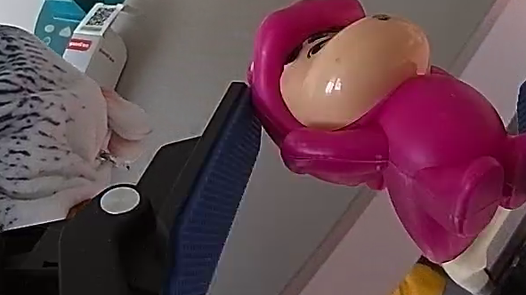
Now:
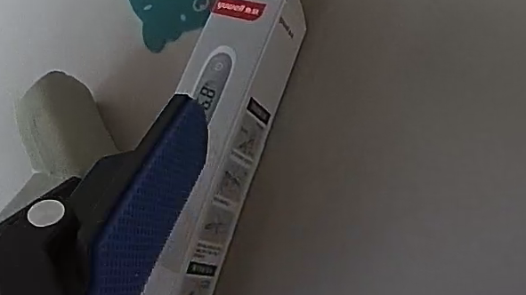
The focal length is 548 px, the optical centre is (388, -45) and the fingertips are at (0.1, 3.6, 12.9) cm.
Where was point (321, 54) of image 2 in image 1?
[134, 73]
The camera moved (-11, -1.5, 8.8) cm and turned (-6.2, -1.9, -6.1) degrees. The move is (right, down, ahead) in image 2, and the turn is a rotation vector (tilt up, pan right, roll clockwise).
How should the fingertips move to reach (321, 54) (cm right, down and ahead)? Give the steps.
Match in image 1: (134, 73)
Lens distortion: too large to triangulate
Depth by eye: about 19.3 cm
Right of the camera = (x - centre x) * depth / focal length = (321 - 388) * 19.3 / 548 = -2.4 cm
Down from the camera = (y - centre y) * depth / focal length = (54 - (-45)) * 19.3 / 548 = 3.5 cm
Offset = (right, down, depth) - fingertips = (-2.4, 3.5, 19.3) - (0.1, 3.6, 12.9) = (-2.5, -0.1, 6.4) cm
Would the fingertips close on that exact spot? no
